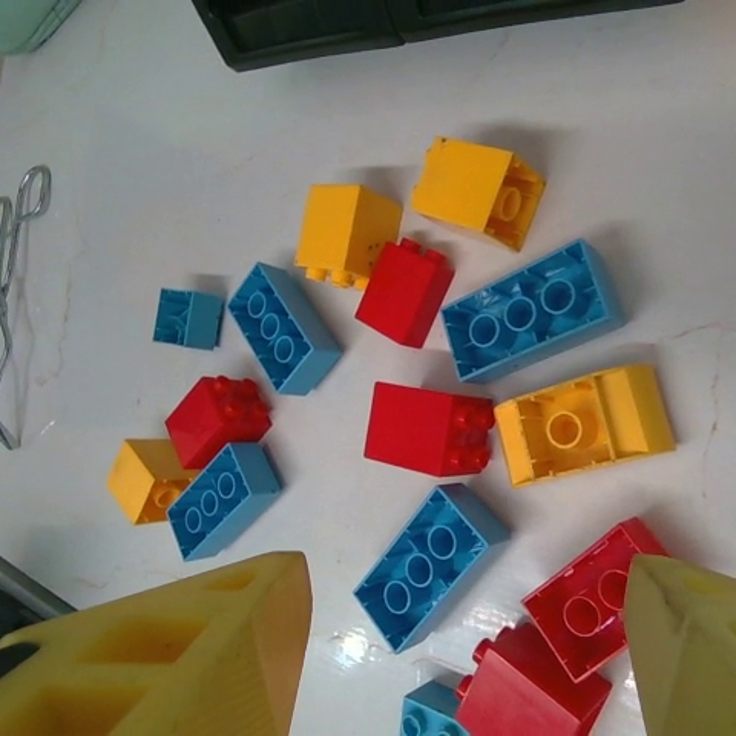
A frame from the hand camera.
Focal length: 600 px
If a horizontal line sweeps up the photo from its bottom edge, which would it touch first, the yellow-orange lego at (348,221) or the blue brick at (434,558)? the blue brick
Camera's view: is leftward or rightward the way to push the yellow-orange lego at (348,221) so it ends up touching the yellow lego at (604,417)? rightward
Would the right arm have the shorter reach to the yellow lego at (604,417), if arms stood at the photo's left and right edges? yes
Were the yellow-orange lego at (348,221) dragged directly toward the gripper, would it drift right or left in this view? right
